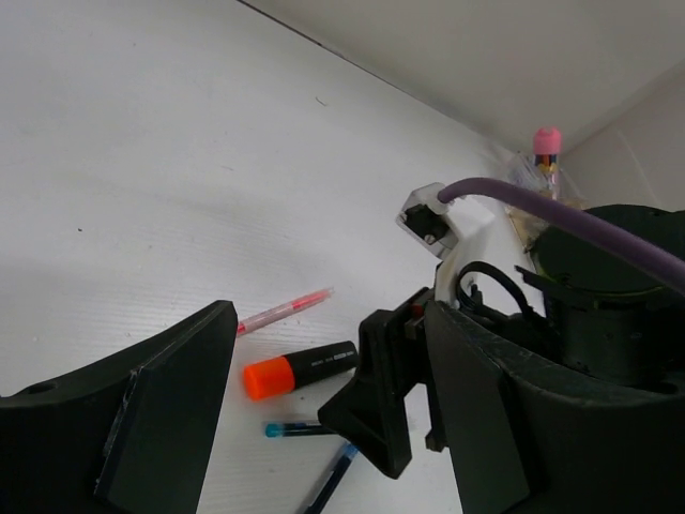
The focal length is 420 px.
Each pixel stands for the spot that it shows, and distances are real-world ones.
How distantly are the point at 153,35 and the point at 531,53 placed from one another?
55.9 centimetres

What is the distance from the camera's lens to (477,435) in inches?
3.78

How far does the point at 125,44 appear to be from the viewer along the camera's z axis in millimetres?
379

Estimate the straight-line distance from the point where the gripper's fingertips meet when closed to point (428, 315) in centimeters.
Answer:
3.6

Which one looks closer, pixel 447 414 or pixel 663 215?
pixel 447 414

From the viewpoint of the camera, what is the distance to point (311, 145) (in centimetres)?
47.1

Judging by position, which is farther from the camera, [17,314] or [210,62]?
[210,62]

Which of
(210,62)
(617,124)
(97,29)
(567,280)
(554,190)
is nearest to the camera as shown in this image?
(567,280)

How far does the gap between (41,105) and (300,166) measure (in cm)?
22.4

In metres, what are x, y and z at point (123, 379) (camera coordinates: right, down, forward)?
(-0.041, 0.022, 0.078)

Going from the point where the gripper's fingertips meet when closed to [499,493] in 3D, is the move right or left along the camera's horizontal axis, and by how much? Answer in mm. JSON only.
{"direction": "right", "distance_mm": 37}

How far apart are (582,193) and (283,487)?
0.868 m

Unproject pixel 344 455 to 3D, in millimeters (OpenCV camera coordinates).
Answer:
(-1, 147, 318)

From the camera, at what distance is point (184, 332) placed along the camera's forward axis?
0.357 ft

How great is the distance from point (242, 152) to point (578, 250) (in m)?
0.323

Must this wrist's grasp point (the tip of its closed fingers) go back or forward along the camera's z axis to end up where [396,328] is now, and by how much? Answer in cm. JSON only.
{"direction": "forward", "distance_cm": 7.5}

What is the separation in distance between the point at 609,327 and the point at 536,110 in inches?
29.22

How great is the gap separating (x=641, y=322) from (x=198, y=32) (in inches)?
18.88

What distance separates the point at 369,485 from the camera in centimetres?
32.3

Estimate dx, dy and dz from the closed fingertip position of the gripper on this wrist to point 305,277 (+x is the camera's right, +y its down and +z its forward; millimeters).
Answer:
(-30, -3, 230)

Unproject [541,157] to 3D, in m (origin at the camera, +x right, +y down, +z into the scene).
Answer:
(0.332, -0.178, 0.705)

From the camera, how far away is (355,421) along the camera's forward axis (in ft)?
0.887

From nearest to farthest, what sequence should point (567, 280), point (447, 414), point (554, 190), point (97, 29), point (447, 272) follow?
point (447, 414) → point (567, 280) → point (447, 272) → point (97, 29) → point (554, 190)

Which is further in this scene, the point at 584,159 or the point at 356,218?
the point at 584,159

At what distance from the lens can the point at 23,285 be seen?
248mm

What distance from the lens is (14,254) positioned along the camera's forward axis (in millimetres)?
253

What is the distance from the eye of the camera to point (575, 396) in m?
0.065
